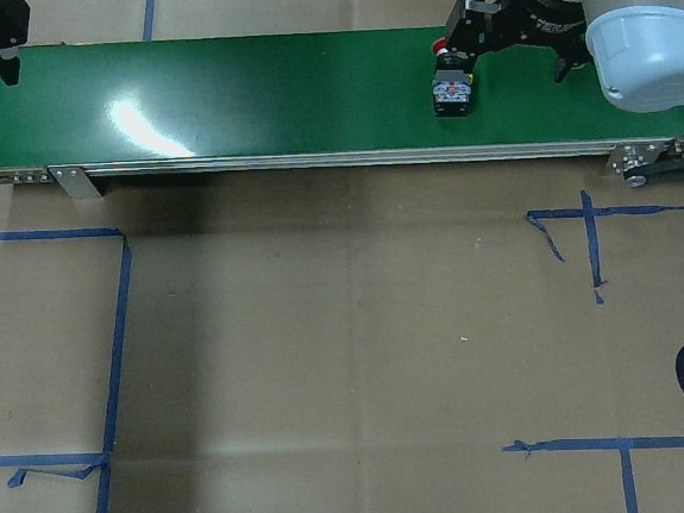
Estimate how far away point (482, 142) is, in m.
0.839
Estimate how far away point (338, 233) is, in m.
0.880
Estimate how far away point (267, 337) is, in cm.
83.7
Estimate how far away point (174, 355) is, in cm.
83.6
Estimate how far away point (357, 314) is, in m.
0.841
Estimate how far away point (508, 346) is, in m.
0.824
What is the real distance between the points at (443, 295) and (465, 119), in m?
0.181
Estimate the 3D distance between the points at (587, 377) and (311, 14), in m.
0.525
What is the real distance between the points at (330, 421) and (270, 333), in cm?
10.8
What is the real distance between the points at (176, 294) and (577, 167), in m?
0.449
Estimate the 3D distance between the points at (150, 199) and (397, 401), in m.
0.347
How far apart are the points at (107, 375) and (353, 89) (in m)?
0.386
